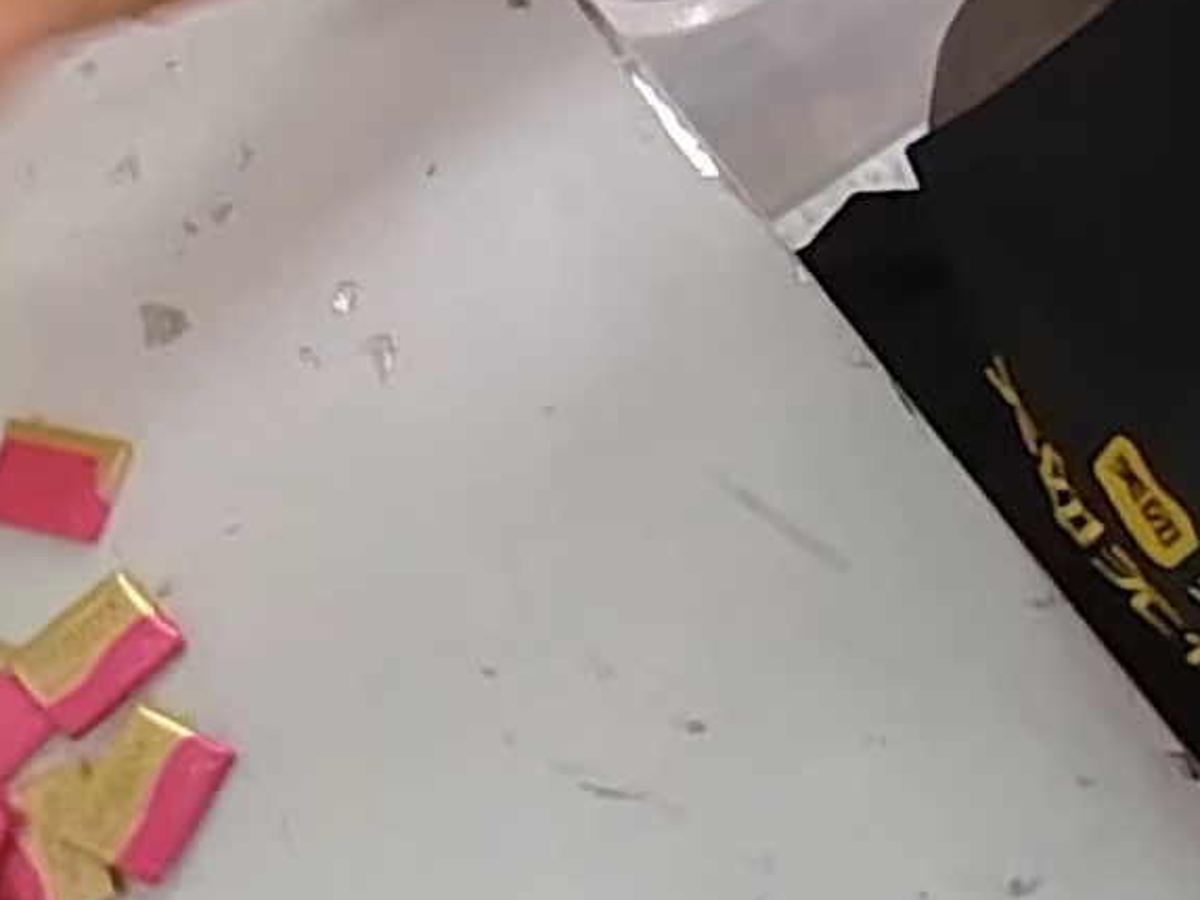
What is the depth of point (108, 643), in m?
0.395
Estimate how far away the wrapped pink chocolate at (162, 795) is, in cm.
38.2
